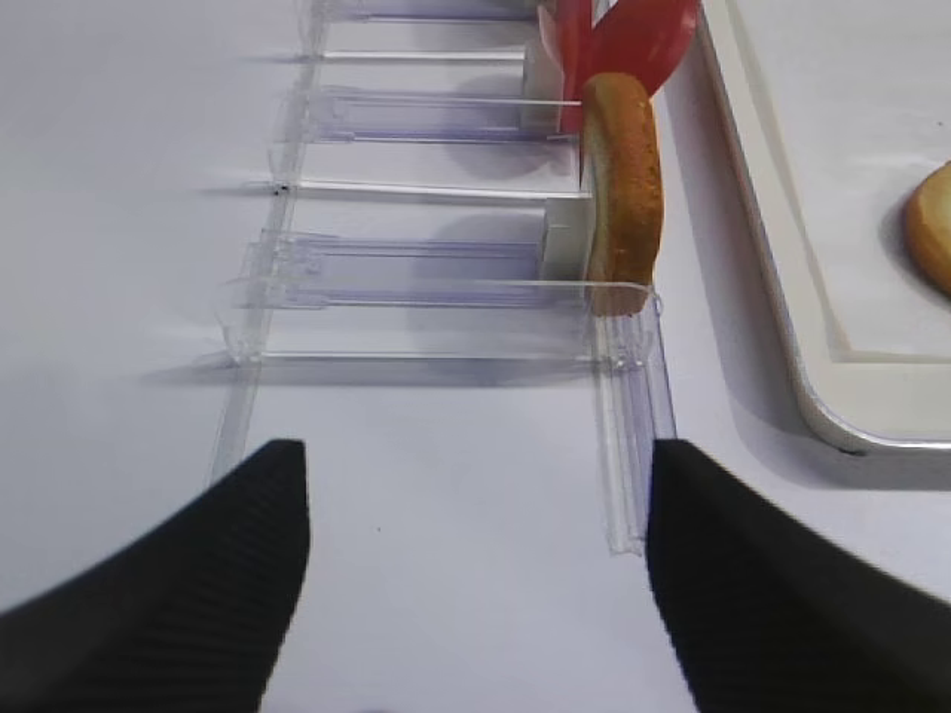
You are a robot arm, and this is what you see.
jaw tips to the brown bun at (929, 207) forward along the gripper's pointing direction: 0.244 m
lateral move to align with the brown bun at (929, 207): 0.219 m to the right
